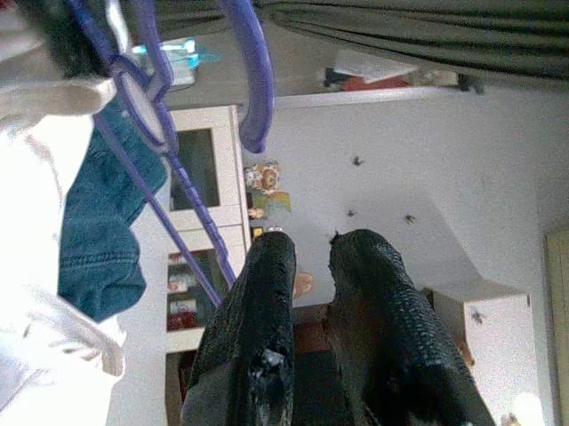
<question>Where along the depth axis is point 345,247, counting from the camera?</question>
<answer>8.7 cm</answer>
<question>What depth does the camera see point 66,300 at?</question>
<answer>31.3 cm</answer>
<question>20 cm — is point 136,193 closer than that to the camera? Yes or no?</question>
<answer>no</answer>
<question>Camera-to-point 132,263 range?</question>
<answer>36.8 cm</answer>
<question>depth of point 342,273</question>
<answer>8.3 cm</answer>
<question>Is point 276,235 nearer to the camera than point 111,217, or the other way round?</question>
<answer>point 276,235</answer>
